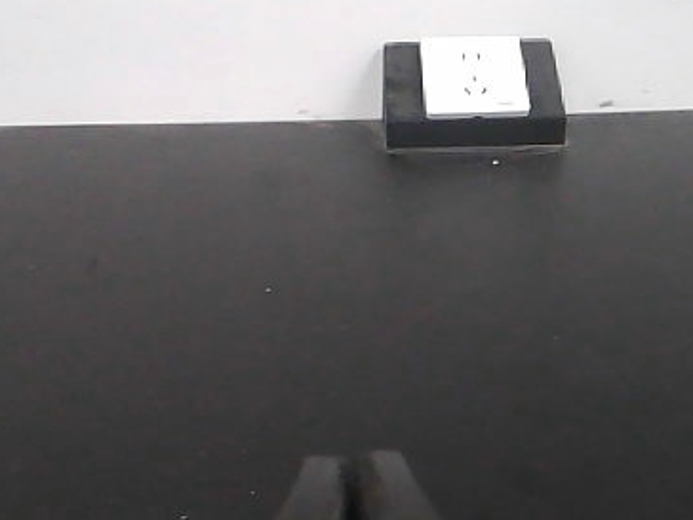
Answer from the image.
Pixel (585, 216) has a depth from the camera of 63.6 cm.
distance from pixel (444, 48) to pixel (288, 320) is roughly 38.1 cm
The range from the camera to pixel (288, 320) is 50.9 cm.
The depth of pixel (273, 307) is 52.3 cm.
